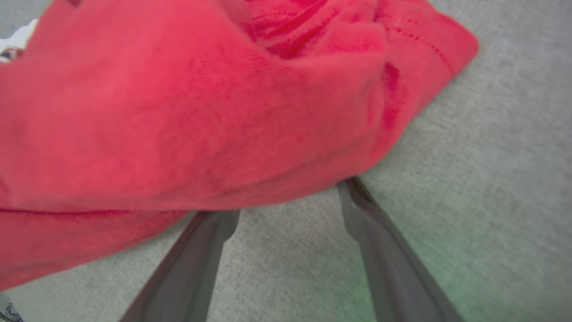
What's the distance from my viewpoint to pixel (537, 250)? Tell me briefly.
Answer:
Approximately 71 mm.
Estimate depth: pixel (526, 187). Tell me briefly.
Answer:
Somewhere near 75 mm.
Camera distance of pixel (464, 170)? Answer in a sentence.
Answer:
It's about 82 mm away.
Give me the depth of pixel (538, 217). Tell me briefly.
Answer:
Depth: 73 mm.
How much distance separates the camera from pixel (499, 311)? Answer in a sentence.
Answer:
It's roughly 73 mm from the lens.
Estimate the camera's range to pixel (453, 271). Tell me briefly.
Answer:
77 mm from the camera.
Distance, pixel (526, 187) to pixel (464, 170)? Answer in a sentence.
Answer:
My estimate is 20 mm.
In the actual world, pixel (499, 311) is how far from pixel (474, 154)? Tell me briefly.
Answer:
Estimated: 55 mm.
